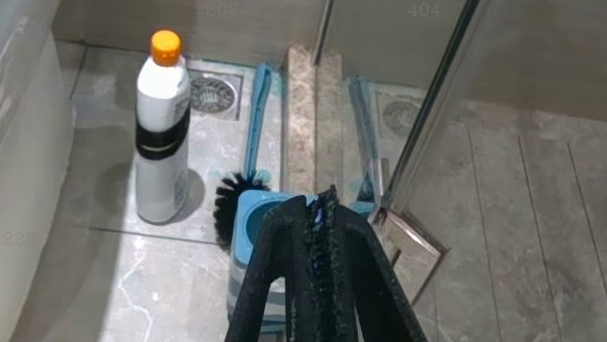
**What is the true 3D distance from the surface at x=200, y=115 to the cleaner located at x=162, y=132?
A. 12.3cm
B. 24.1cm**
B

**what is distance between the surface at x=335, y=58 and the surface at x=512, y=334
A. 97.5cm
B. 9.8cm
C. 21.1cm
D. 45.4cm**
D

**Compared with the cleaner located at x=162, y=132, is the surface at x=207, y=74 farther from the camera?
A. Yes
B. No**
A

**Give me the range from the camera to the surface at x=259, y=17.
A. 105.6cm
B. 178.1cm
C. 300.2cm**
A

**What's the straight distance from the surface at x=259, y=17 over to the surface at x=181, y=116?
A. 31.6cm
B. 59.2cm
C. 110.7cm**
A

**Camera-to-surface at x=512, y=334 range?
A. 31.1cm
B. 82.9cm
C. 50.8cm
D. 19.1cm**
B

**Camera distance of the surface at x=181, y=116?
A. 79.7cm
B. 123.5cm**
A

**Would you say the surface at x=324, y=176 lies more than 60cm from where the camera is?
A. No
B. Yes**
B

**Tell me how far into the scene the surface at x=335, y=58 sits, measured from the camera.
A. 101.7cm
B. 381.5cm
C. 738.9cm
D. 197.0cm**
A

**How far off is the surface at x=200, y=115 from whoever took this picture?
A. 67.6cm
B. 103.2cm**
B

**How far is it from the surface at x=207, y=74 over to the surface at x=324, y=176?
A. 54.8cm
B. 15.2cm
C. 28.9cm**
C

